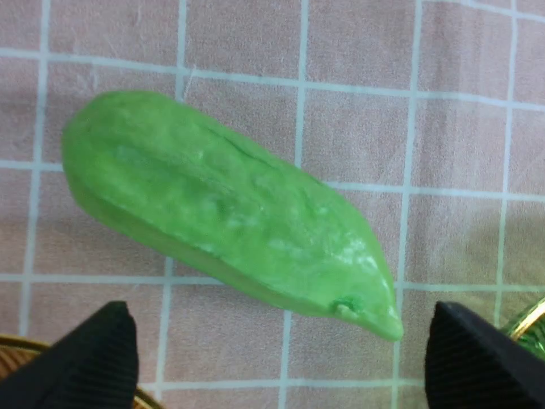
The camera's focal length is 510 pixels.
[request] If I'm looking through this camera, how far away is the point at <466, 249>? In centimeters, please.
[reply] 21.6 cm.
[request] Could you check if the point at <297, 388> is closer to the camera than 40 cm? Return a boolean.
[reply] True
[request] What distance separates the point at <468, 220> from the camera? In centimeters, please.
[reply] 21.6 cm.
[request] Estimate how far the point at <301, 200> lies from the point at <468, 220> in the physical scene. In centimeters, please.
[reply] 9.3 cm.
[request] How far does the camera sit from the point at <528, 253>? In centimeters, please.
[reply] 22.4 cm.
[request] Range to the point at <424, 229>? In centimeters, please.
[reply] 21.2 cm.
